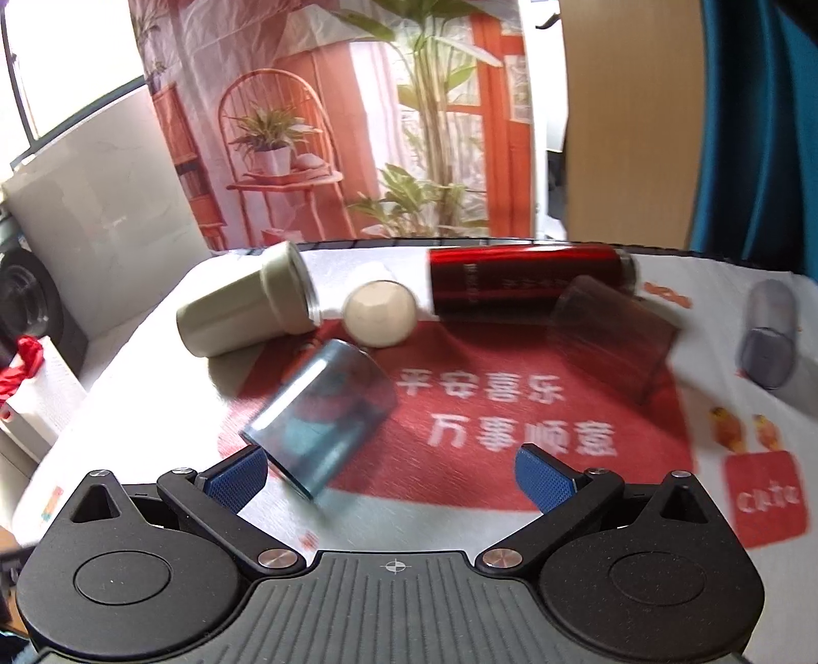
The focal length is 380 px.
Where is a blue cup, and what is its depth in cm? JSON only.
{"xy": [322, 414], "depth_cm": 21.7}
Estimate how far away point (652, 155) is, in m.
0.45
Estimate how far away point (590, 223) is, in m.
0.66
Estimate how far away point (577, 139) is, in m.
0.57
